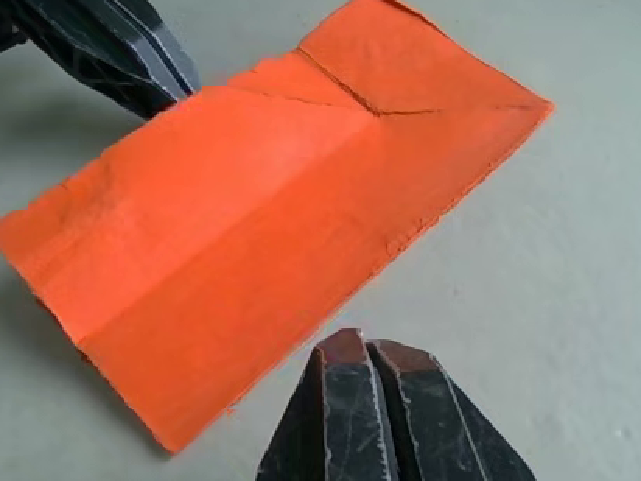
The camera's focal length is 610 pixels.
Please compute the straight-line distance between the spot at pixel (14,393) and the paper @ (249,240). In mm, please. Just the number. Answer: 71
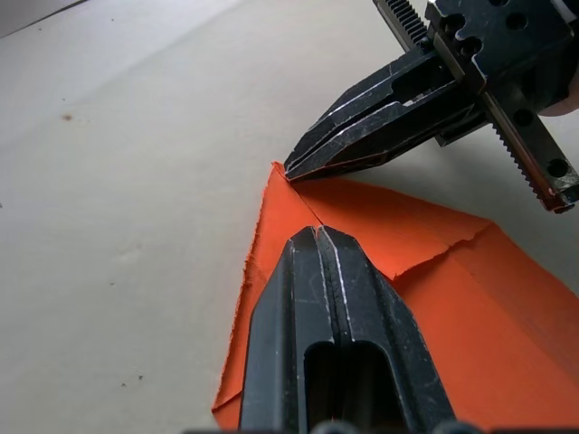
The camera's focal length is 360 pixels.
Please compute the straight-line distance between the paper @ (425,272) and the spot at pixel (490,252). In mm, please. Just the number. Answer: 33
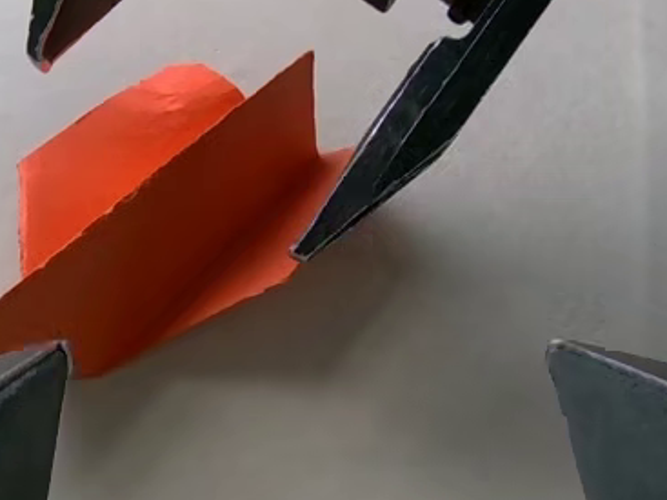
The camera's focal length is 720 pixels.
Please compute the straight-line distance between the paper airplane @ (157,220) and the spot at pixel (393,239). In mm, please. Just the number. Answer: 84
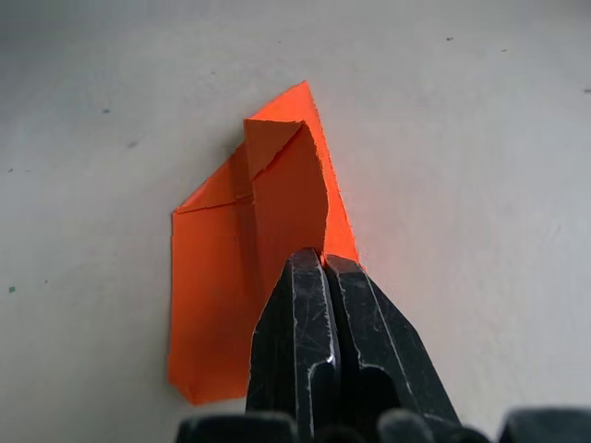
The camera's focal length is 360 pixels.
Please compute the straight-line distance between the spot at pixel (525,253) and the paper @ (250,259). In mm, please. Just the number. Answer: 104
